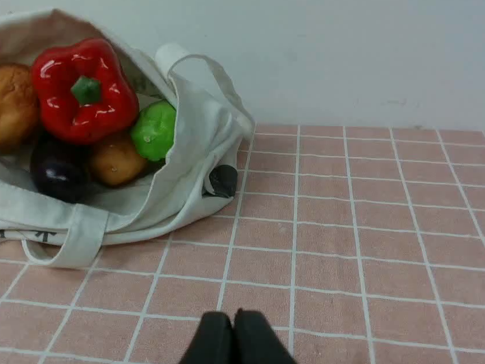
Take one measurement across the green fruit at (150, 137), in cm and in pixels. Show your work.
Real size ≈ 5.0 cm
Endpoints: (141, 156), (169, 104)
Apparent size = √((169 - 141)² + (156 - 104)²) = 59 px
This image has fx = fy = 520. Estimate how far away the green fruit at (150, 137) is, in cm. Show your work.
Distance from the camera = focal length · real size / apparent size = 520 · 5.0 / 59 = 44.1 cm
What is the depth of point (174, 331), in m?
0.34
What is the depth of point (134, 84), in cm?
45.2
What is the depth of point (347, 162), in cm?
51.8
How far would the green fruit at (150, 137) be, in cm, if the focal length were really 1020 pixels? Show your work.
Distance from the camera = focal length · real size / apparent size = 1020 · 5.0 / 59 = 86.4 cm
